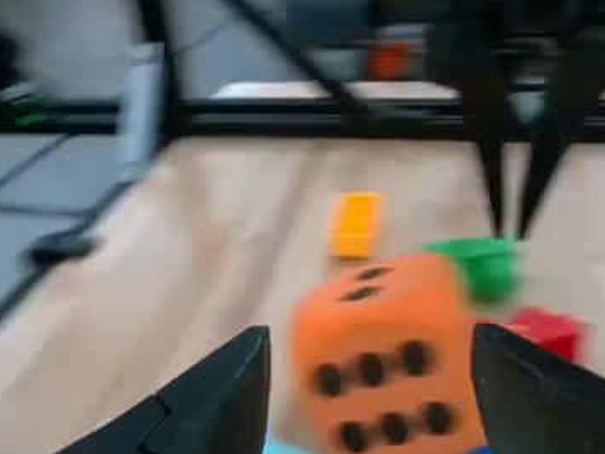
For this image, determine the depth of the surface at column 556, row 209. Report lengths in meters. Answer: about 0.457 meters
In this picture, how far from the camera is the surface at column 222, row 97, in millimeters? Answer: about 710 millimeters
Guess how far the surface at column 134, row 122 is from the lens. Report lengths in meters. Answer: about 0.589 meters
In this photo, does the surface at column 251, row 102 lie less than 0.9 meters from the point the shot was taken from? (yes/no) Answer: yes
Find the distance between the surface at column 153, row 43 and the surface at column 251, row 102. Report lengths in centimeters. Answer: about 13.5 centimeters
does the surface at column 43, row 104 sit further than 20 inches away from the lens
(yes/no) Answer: yes
